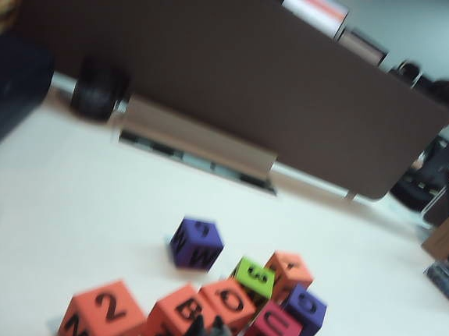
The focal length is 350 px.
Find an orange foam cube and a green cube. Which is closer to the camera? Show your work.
Orange foam cube: pixel (225, 295), depth ≈ 41.0 cm
Green cube: pixel (256, 280), depth ≈ 46.1 cm
Compare the depths: 41.0 < 46.1
Closer to the camera: orange foam cube
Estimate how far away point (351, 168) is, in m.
0.994
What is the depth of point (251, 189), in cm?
78.6
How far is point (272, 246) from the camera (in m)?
0.641
